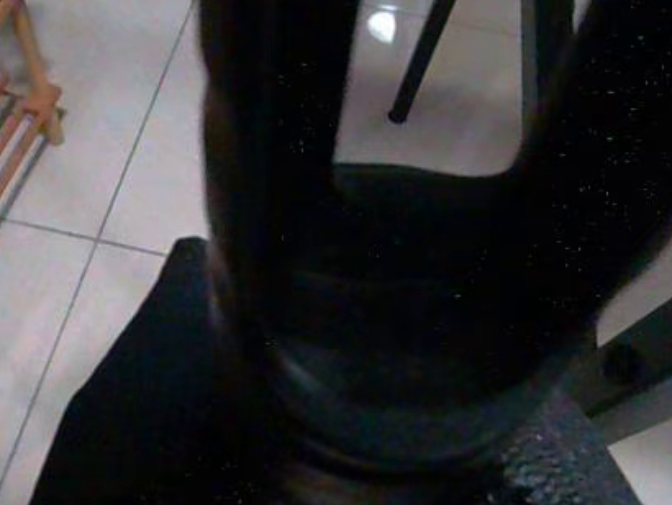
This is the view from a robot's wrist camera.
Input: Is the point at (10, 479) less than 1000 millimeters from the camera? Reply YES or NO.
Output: YES
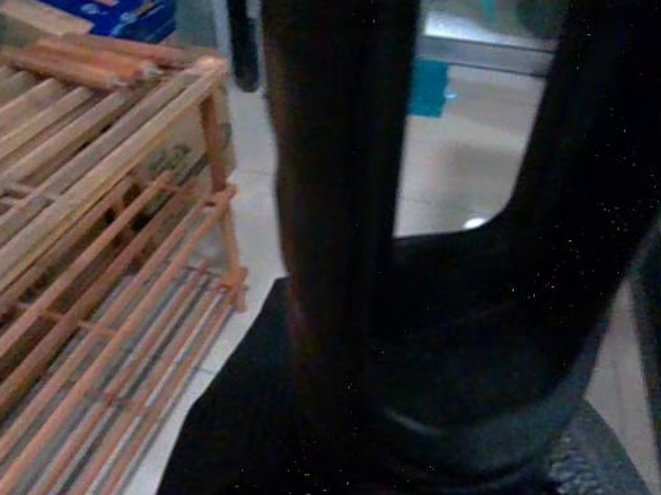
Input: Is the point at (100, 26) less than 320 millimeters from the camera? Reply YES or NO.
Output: NO
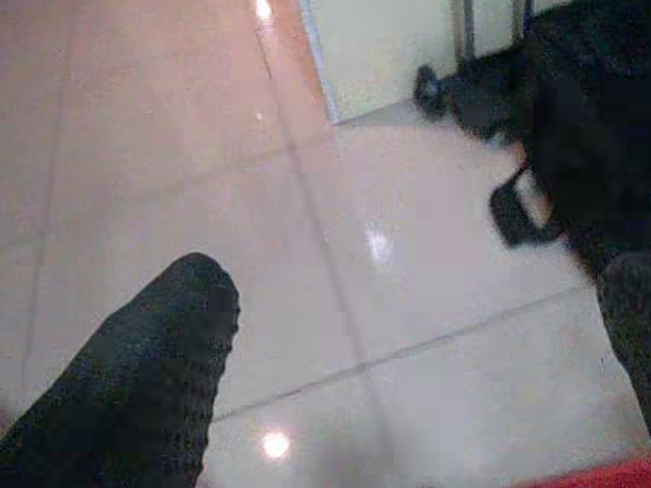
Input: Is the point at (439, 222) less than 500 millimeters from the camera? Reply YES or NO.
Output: NO
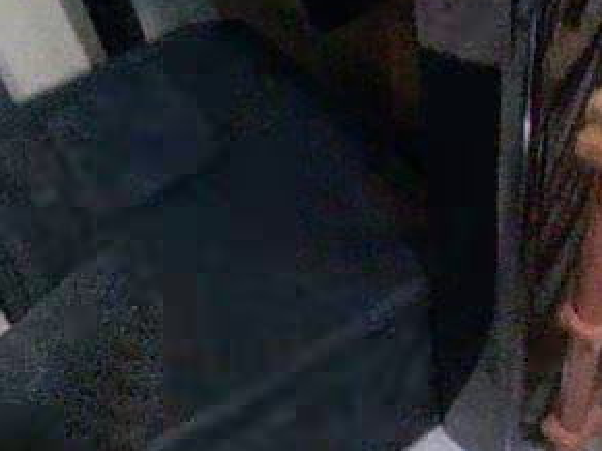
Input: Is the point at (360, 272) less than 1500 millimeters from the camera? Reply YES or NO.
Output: YES
